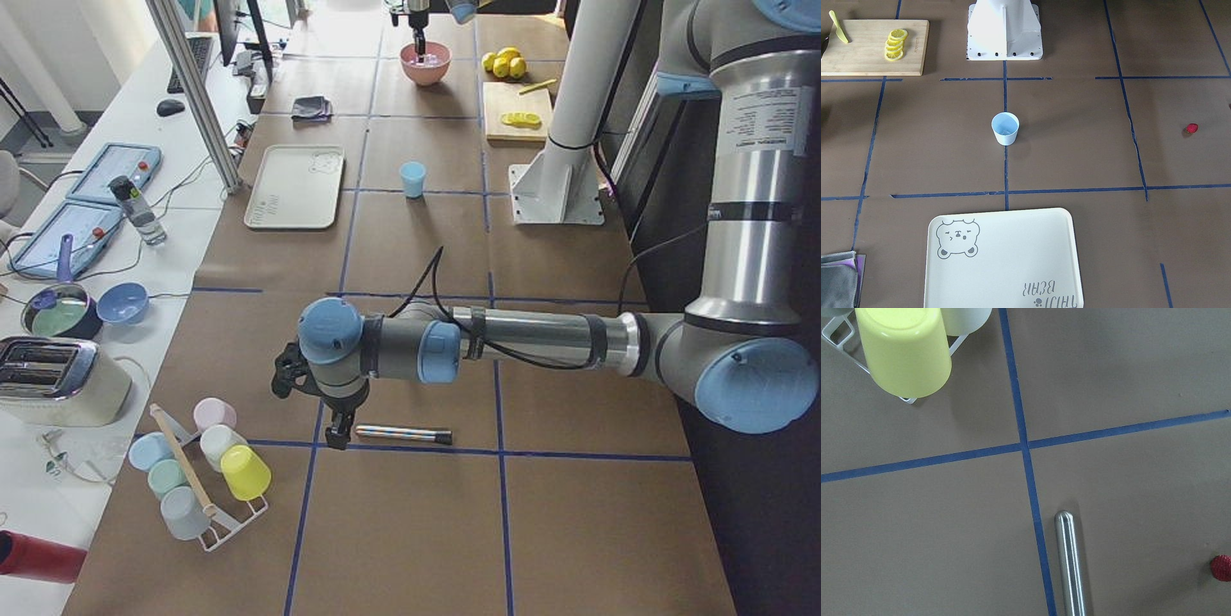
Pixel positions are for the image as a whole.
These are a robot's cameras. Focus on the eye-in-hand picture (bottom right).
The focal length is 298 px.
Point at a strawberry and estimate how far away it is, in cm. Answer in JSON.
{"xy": [1222, 566], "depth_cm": 35.1}
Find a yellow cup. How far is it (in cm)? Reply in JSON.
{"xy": [905, 350], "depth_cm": 22.9}
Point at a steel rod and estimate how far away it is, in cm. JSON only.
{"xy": [1070, 564], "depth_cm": 35.0}
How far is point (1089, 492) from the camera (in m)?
0.365
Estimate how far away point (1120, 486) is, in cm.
36.7
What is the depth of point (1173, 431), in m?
0.373
